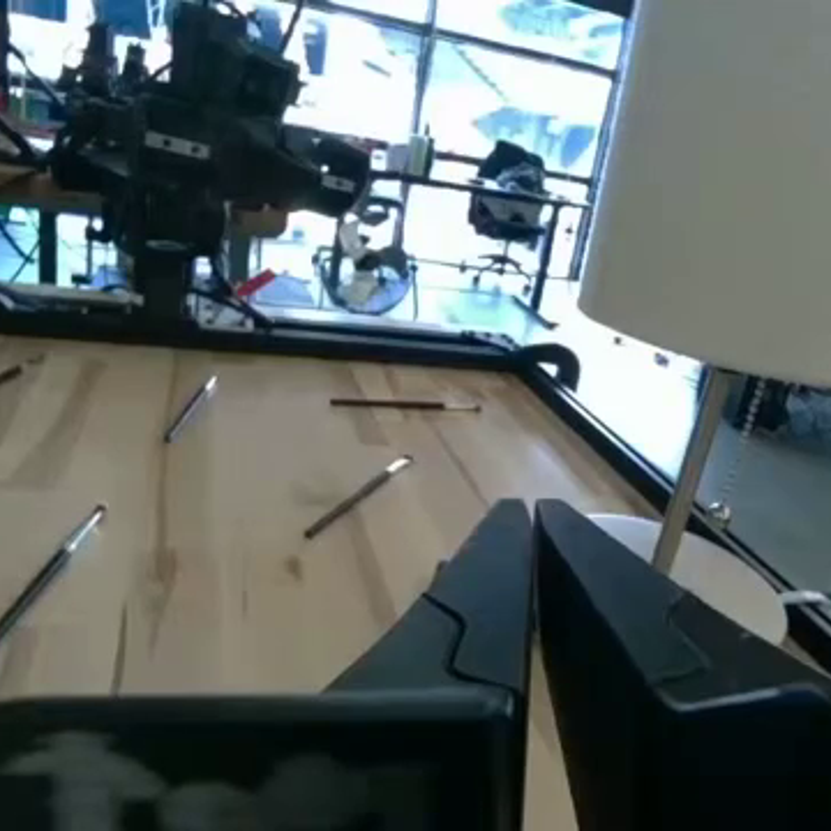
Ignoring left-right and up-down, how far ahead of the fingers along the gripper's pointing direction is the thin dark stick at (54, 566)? 22.0 cm
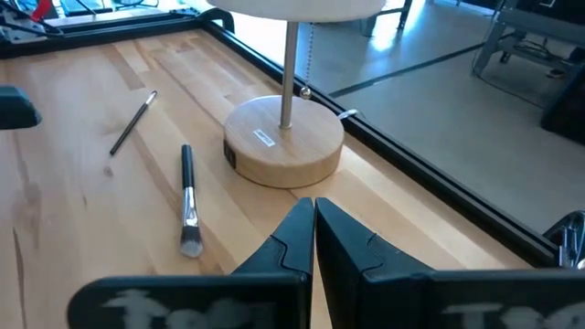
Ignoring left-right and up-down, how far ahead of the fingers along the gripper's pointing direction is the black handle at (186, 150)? 22.0 cm
